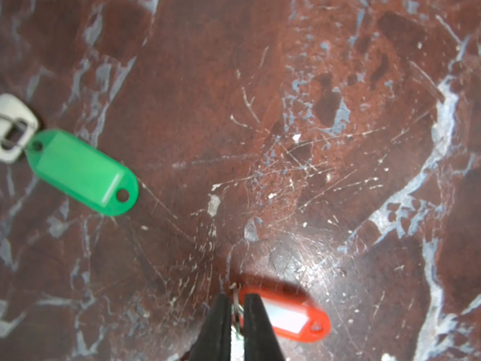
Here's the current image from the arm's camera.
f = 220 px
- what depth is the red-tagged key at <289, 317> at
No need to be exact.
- Estimated at 10 centimetres.
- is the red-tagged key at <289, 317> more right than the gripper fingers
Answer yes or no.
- yes
